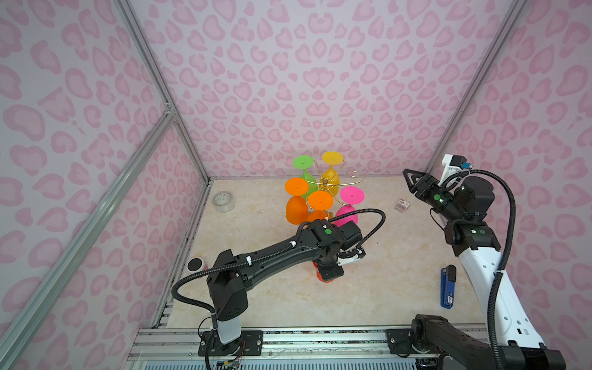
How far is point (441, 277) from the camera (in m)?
0.889
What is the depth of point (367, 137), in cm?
108.7
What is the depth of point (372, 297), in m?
0.845
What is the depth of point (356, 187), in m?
0.731
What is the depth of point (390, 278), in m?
0.891
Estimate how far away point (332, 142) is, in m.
1.107
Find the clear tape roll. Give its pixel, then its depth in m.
(223, 202), 1.125 m
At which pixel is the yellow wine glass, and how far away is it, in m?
(330, 184), 0.766 m
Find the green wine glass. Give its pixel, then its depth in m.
(304, 162), 0.823 m
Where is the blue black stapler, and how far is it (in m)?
(447, 288), 0.829 m
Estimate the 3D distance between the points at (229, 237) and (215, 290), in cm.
56.0
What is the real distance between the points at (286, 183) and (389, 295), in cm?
56.1
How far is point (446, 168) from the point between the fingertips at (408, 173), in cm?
10.9
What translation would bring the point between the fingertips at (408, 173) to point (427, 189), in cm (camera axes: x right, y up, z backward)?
0.5, -5.2, 9.7
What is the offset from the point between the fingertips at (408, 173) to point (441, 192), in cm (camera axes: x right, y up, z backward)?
4.0, -6.2, 10.0
